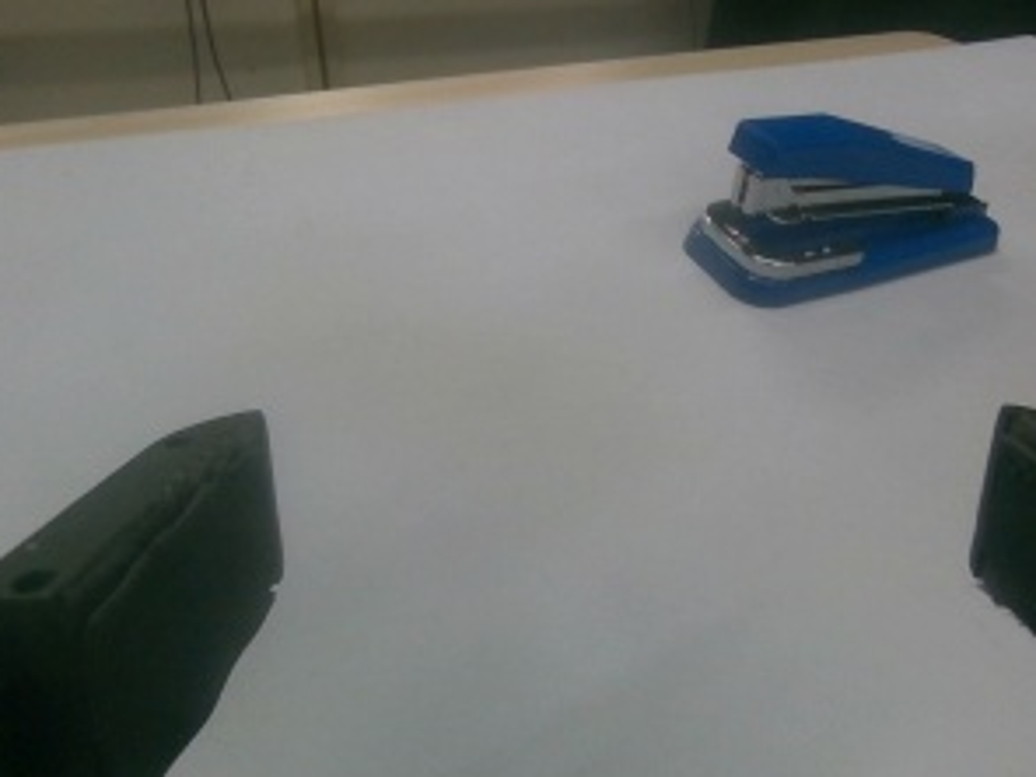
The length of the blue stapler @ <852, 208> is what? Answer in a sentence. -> My estimate is 0.114 meters.
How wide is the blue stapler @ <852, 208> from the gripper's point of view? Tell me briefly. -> Approximately 0.065 meters.
